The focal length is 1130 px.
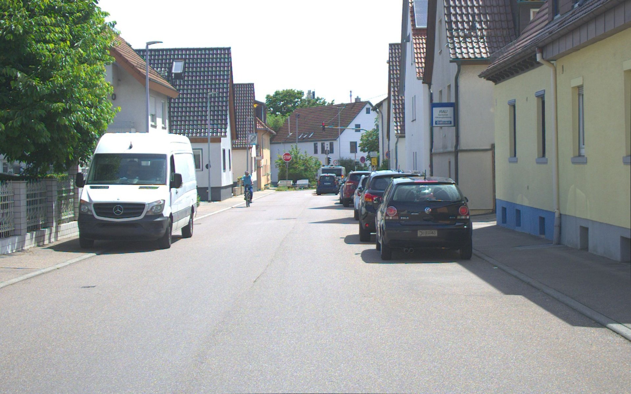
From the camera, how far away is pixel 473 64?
3629cm

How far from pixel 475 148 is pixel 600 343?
26561mm

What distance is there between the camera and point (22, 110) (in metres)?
22.6

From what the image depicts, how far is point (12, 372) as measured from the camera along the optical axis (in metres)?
9.05

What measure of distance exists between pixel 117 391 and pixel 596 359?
3.95m

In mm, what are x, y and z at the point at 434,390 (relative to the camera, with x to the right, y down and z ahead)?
(849, 1378, 7890)

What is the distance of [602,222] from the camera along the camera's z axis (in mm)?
18658

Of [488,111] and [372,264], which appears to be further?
[488,111]

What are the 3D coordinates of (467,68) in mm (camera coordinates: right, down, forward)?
(5040, -4064, 36935)

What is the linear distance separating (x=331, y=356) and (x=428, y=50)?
4286cm

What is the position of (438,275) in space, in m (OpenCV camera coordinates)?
(1.85, 1.22, 16.61)

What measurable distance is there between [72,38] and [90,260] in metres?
6.06

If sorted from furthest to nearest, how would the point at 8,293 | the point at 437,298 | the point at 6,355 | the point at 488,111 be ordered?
the point at 488,111
the point at 8,293
the point at 437,298
the point at 6,355

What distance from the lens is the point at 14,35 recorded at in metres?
22.5

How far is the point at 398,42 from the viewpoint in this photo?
7091cm

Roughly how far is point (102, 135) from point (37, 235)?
3114 mm

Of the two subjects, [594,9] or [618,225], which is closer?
[618,225]

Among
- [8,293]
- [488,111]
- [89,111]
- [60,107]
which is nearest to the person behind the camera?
[8,293]

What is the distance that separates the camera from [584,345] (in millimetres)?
9950

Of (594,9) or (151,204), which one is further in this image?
(151,204)

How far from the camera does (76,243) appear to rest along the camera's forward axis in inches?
1014

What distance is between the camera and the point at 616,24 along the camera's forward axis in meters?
16.4

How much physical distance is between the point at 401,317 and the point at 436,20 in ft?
108
